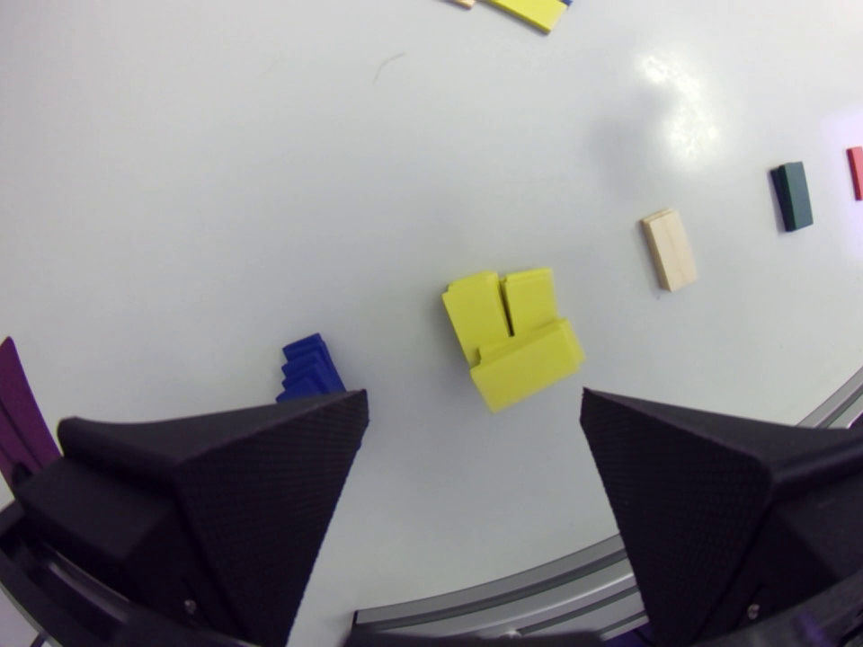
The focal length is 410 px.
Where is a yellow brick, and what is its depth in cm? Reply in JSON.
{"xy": [475, 306], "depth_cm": 17.6}
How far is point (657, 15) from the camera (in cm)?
17.8
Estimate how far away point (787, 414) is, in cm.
22.6
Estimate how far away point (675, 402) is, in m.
0.215
